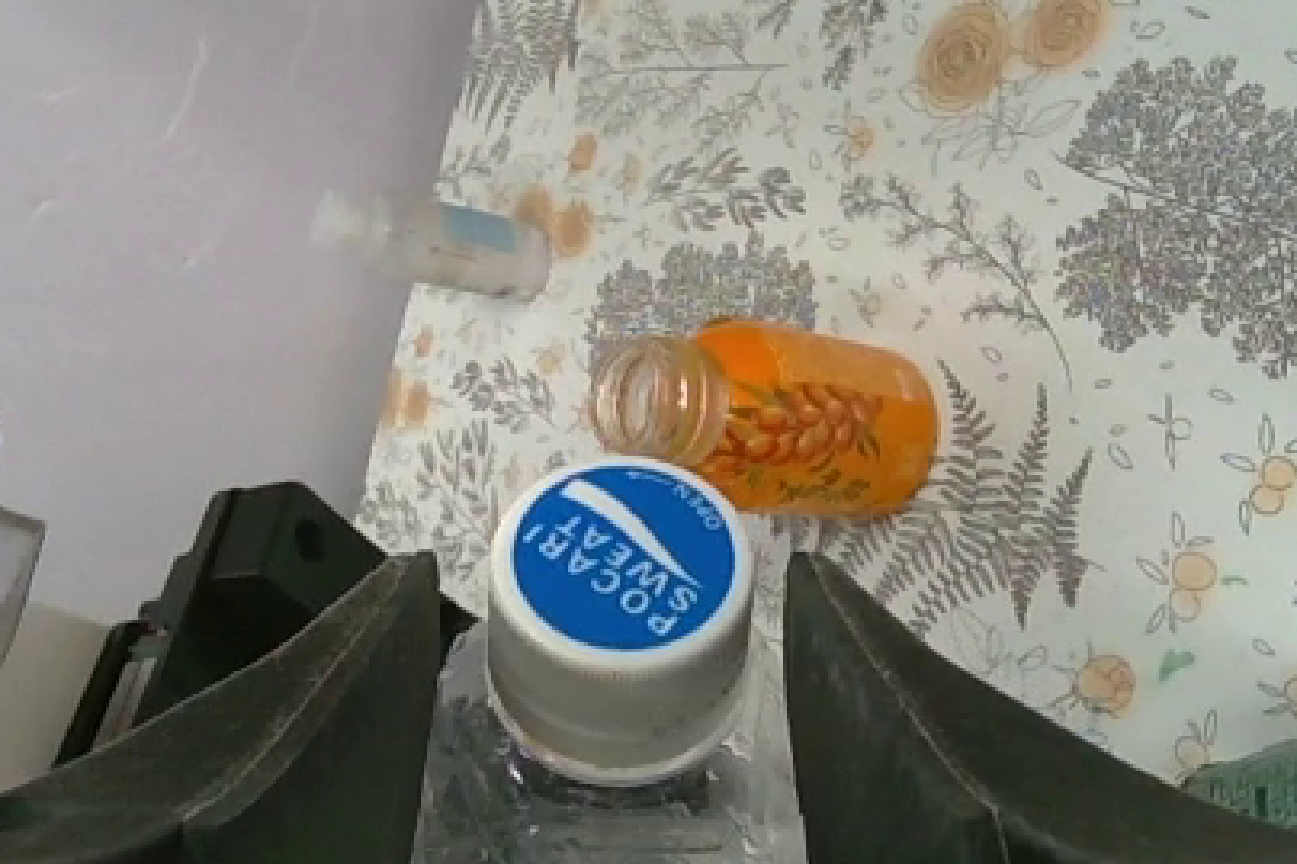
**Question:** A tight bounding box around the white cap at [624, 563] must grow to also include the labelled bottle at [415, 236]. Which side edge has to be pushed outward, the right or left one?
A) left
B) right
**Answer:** A

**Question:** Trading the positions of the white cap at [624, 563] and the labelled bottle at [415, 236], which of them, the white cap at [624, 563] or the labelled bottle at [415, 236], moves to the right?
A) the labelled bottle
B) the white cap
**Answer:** A

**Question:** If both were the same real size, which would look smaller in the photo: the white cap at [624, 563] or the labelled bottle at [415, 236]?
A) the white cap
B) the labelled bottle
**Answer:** B

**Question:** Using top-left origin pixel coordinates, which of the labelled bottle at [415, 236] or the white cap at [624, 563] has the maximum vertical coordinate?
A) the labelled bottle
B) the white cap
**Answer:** B

